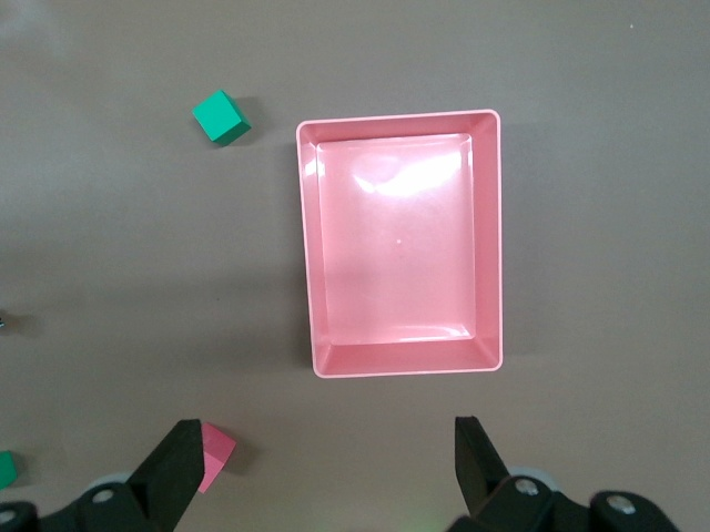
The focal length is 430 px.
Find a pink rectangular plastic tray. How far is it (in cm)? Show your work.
Pixel: (485, 237)
Opposite edges: (397, 117), (409, 373)
Size in the image = √((409 − 397)² + (373 − 117)²) = 256 px
Physical size ≈ 32.5 cm
Depth = focal length × physical size / size in the image = 430 × 32.5 / 256 = 54.6 cm
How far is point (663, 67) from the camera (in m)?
0.575
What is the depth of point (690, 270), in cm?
61.3
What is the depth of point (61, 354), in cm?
66.9
